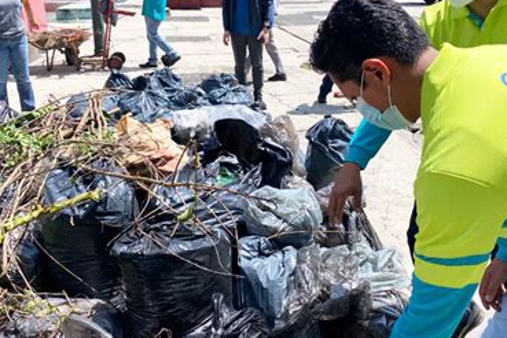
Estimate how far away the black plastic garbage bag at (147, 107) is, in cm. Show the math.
Edges: (122, 94), (167, 113)
True size ≈ 33.6 cm
Size in the image = √((167 − 122)² + (113 − 94)²) = 49 px
Focal length ≈ 550 px
Distance from the camera = focal length × true size ÷ size in the image = 550 × 33.6 ÷ 49 = 377.1 cm
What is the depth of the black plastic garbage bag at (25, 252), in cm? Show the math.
Edges: (31, 224), (24, 286)
True size ≈ 27.6 cm
Size in the image = √((31 − 24)² + (286 − 224)²) = 62 px
Distance from the camera = focal length × true size ÷ size in the image = 550 × 27.6 ÷ 62 = 244.8 cm
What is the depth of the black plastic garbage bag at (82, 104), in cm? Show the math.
Edges: (66, 103), (117, 101)
True size ≈ 32.1 cm
Size in the image = √((117 − 66)² + (103 − 101)²) = 51 px
Distance from the camera = focal length × true size ÷ size in the image = 550 × 32.1 ÷ 51 = 346.2 cm
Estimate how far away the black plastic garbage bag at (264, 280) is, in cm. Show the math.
Edges: (269, 239), (270, 324)
True size ≈ 35.7 cm
Size in the image = √((270 − 269)² + (324 − 239)²) = 85 px
Distance from the camera = focal length × true size ÷ size in the image = 550 × 35.7 ÷ 85 = 231.0 cm
